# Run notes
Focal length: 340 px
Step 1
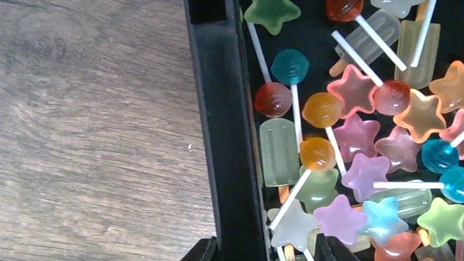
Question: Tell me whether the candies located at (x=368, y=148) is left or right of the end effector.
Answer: right

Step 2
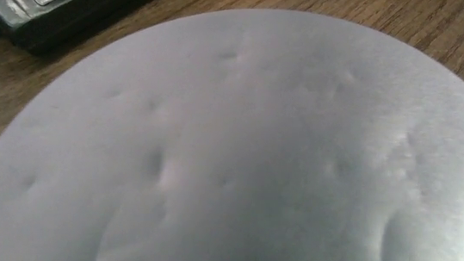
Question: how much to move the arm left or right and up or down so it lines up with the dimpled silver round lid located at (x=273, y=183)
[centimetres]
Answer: 0.0 cm right, 4.7 cm up

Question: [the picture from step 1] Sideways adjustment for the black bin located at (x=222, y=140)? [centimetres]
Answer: 1.0 cm left

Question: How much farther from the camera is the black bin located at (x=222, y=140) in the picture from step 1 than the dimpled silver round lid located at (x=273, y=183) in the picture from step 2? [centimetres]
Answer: 2.6 cm

